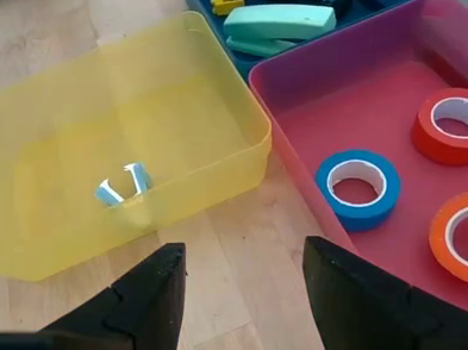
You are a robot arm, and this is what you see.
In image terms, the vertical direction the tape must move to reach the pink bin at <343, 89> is up.
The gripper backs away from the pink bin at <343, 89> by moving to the left.
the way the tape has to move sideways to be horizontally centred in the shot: left.
